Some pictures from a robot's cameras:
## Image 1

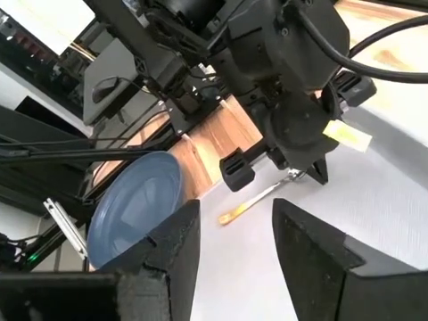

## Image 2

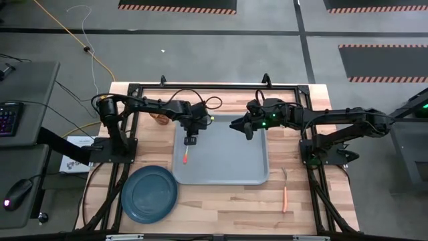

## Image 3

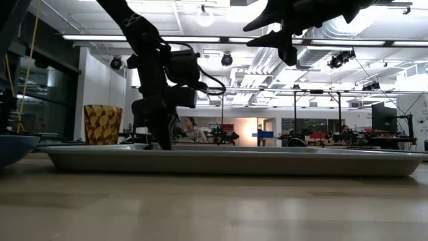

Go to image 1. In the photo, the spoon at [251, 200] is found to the right of the gripper.
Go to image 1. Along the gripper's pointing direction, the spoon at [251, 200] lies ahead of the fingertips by 11 in.
